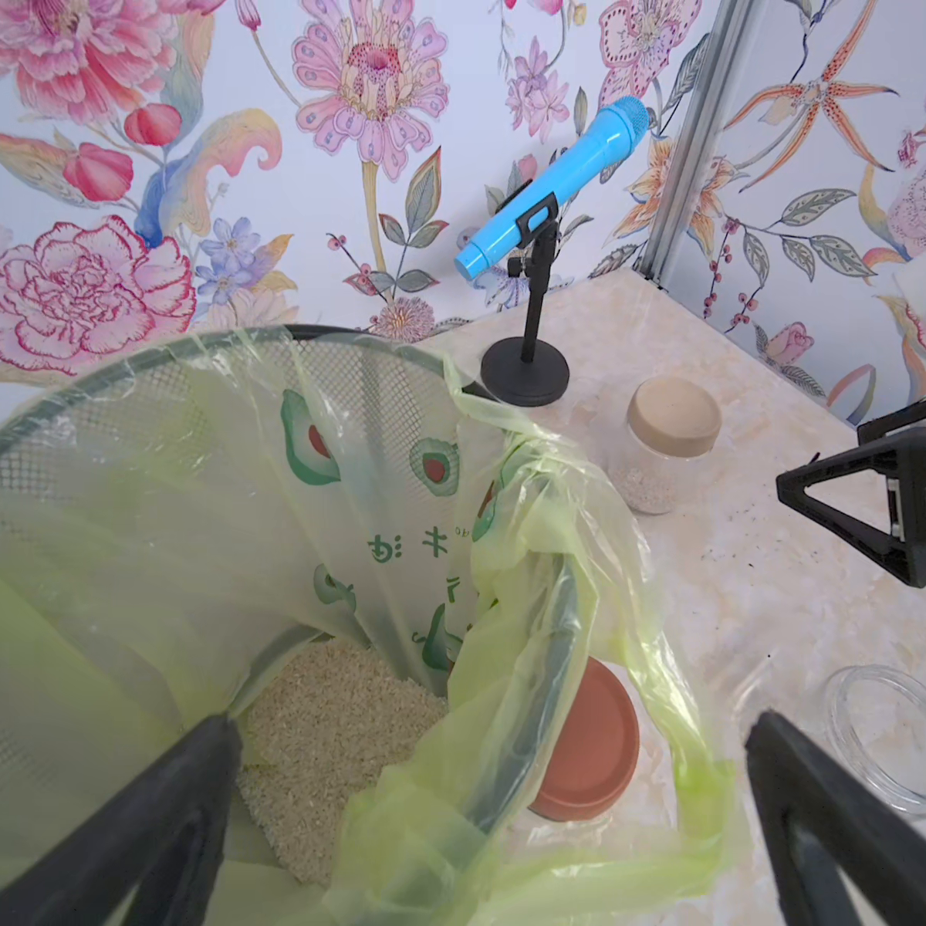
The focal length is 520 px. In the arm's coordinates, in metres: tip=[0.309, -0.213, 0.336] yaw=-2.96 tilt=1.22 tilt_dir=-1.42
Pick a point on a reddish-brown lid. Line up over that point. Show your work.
Reddish-brown lid: at (593, 763)
Going straight down, the gripper lands at: (478, 813)
Offset right in the picture ≈ 0.071 m
Offset up in the picture ≈ 0.051 m
Picture right, in the arm's axes = (cos(yaw), sin(yaw)) = (cos(-2.96), sin(-2.96)) = (-0.984, -0.181)
Picture up, in the arm's axes = (-sin(yaw), cos(yaw)) = (0.181, -0.984)
Move = offset right × picture right + offset up × picture up = 0.071 × (-0.984, -0.181) + 0.051 × (0.181, -0.984) = (-0.061, -0.063) m
Target = tip + move = (0.309, -0.213) + (-0.061, -0.063) = (0.248, -0.276) m
Distance to move = √((-0.061)² + (-0.063)²) = 0.088 m
Lined up before moving (within 0.02 m)? 0.088 ≥ 0.02, so no
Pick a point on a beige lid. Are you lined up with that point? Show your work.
Beige lid: at (675, 419)
Going straight down, the gripper lands at: (478, 813)
Offset right in the picture ≈ 0.180 m
Offset up in the picture ≈ 0.310 m
Picture right, in the arm's axes = (cos(yaw), sin(yaw)) = (cos(-2.96), sin(-2.96)) = (-0.984, -0.181)
Picture up, in the arm's axes = (-sin(yaw), cos(yaw)) = (0.181, -0.984)
Move = offset right × picture right + offset up × picture up = 0.180 × (-0.984, -0.181) + 0.310 × (0.181, -0.984) = (-0.121, -0.338) m
Target = tip + move = (0.309, -0.213) + (-0.121, -0.338) = (0.188, -0.551) m
Distance to move = √((-0.121)² + (-0.338)²) = 0.359 m
Lined up (within 0.02 m)? 0.359 ≥ 0.02, so no
